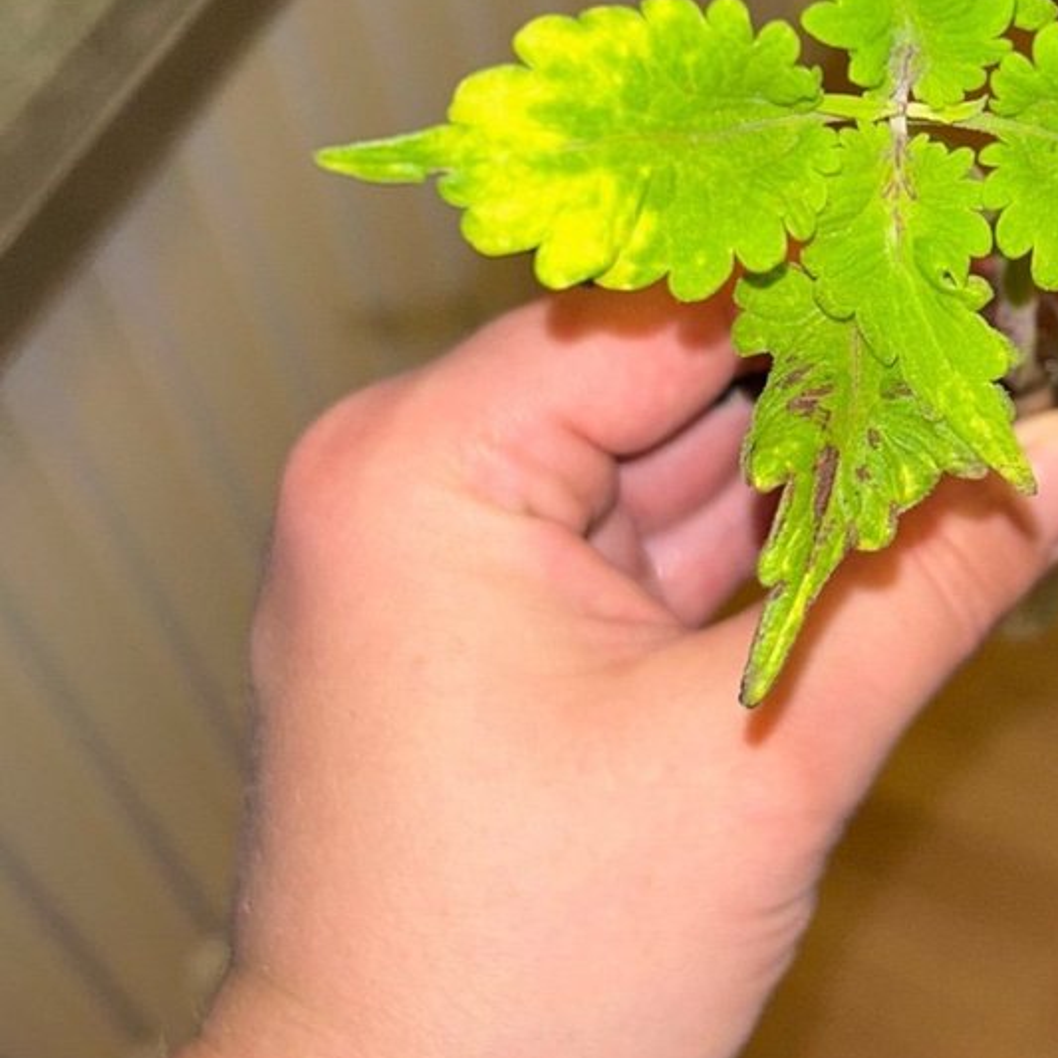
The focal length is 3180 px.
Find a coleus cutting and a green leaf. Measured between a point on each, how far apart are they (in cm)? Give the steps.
Coleus cutting: at (922, 149), depth: about 39.3 cm
Green leaf: at (628, 147), depth: about 37.9 cm
Offset in the image plane: about 3.5 cm
Depth offset = 39.3 - 37.9 = 1.4 cm
Distance = sqrt(offset in the image plane^2 + depth offset^2) = sqrt(3.5^2 + 1.4^2) = 3.8 cm
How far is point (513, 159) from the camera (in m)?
0.37
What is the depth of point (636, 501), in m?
0.57
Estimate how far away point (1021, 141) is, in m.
0.39
